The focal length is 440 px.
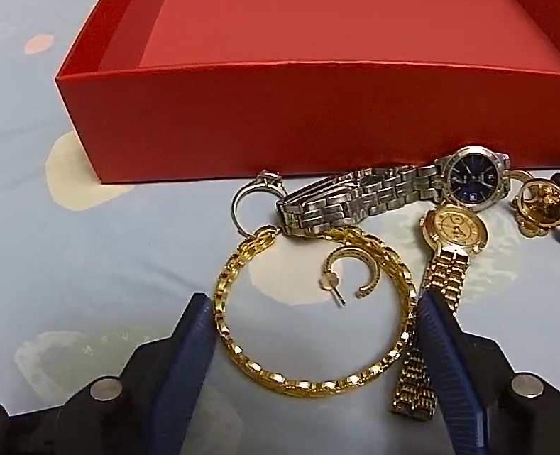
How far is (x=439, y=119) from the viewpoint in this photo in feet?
0.46

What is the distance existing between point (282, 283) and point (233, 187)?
4.2 centimetres

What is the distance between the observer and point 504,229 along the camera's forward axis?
14.5cm

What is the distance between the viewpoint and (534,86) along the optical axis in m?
0.13

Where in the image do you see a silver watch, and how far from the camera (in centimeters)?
(387, 188), 14.7 centimeters

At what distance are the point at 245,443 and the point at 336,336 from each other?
0.04 m

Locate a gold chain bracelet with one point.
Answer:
(308, 388)

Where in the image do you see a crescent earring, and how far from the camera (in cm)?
[353, 275], 13.6 cm

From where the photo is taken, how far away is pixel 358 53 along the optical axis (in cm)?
20.0

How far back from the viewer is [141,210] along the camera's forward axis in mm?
150

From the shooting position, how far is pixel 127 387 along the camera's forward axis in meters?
0.08

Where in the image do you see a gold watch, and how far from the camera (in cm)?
(448, 255), 13.2 cm

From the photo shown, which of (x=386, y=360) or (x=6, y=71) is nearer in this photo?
(x=386, y=360)

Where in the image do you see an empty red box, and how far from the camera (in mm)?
(337, 15), 221 mm

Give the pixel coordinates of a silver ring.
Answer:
(260, 184)

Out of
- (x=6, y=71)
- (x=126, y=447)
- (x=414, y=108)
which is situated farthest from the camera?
(x=6, y=71)

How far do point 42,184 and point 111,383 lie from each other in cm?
10.9

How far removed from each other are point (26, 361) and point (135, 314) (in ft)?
0.13

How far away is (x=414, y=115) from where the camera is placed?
0.14 metres

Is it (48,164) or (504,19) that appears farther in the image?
(504,19)

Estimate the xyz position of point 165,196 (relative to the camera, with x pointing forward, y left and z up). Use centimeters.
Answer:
(15.4, 4.1, 1.1)

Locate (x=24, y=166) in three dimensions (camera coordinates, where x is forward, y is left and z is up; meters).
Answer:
(0.162, 0.109, 0.023)

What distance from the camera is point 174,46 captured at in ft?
0.66
